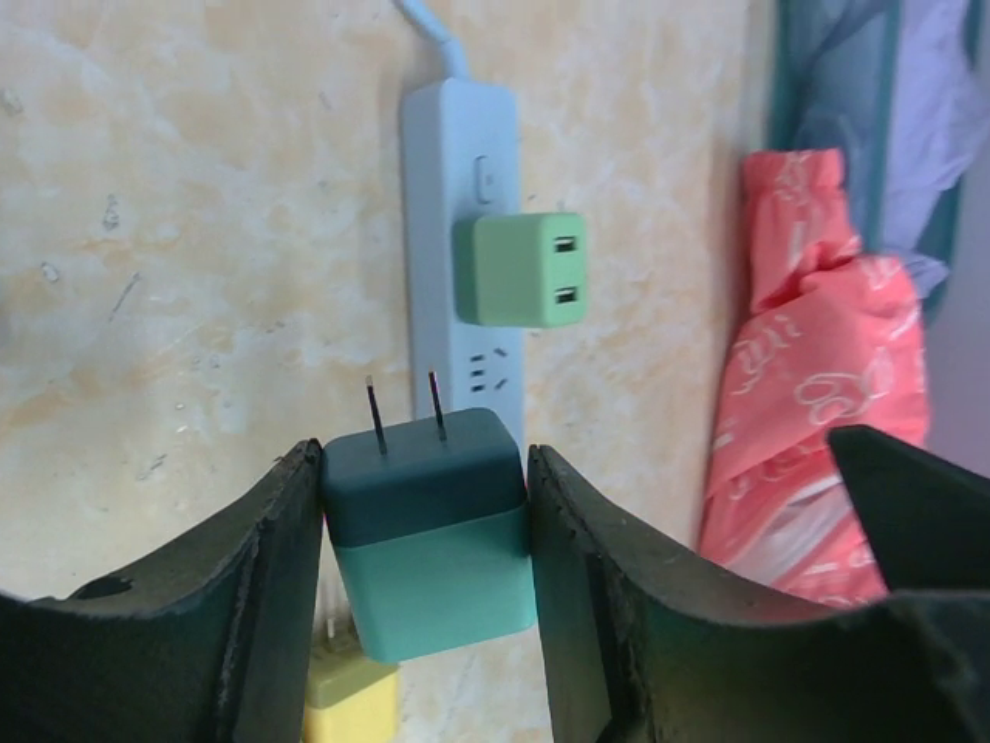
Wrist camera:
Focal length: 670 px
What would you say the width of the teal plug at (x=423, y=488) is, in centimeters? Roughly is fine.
4 centimeters
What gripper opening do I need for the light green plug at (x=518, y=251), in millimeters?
49 millimeters
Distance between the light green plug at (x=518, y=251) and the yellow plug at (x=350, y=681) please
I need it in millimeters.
172 millimeters
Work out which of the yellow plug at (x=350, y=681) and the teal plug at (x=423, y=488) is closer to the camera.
the teal plug
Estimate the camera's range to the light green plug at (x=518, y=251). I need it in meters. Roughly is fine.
0.24 meters
